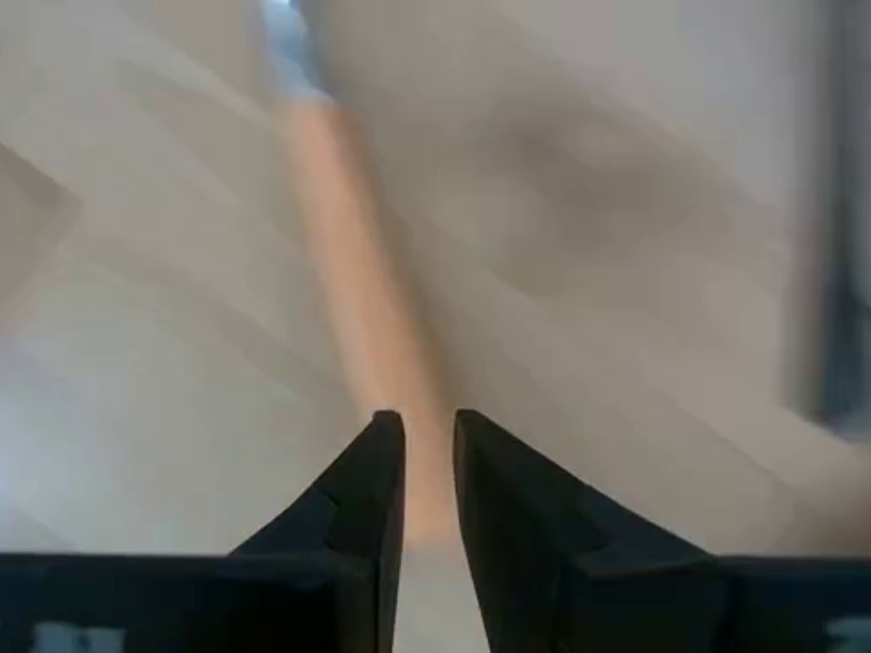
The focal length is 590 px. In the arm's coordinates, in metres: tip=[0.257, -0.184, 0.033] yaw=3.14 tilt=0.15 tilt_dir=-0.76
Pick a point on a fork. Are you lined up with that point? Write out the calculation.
Fork: at (356, 327)
Going straight down, the gripper lands at: (420, 364)
Error right in the image ~ -0.017 m
Error up in the image ~ 0.009 m
Image right, in the arm's axes = (cos(yaw), sin(yaw)) = (cos(3.14), sin(3.14)) = (-1.000, 0.002)
Image up, in the arm's axes = (-sin(yaw), cos(yaw)) = (-0.002, -1.000)
Move = error right * image right + error up * image up = -0.017 * (-1.000, 0.002) + 0.009 * (-0.002, -1.000) = (0.017, -0.009) m
Target = tip + move = (0.257, -0.184) + (0.017, -0.009) = (0.274, -0.193) m
Distance to move = sqrt(0.017**2 + (-0.009)**2) = 0.019 m
Lined up (within 0.02 m)? 0.019 < 0.02, so yes
